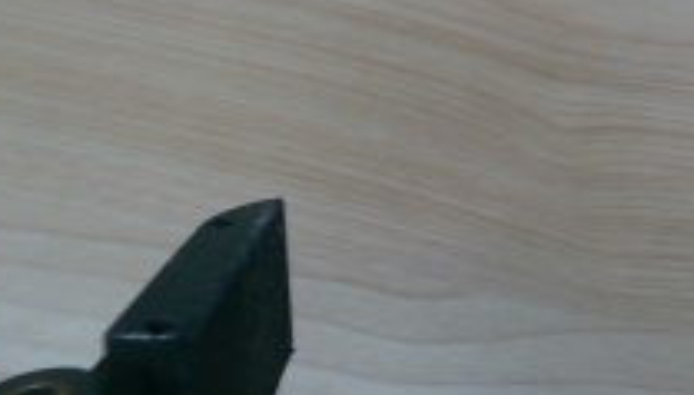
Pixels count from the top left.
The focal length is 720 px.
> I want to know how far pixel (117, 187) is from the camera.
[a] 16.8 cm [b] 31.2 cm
[a] 16.8 cm
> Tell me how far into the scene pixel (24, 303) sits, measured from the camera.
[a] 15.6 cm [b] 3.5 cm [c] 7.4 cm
[a] 15.6 cm
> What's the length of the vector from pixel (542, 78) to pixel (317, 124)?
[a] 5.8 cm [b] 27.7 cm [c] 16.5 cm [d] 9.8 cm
[a] 5.8 cm
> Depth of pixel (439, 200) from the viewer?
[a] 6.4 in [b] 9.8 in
[a] 6.4 in
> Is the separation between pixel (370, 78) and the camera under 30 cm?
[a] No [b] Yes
[b] Yes
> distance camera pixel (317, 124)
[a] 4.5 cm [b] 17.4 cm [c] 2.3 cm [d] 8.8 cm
[b] 17.4 cm
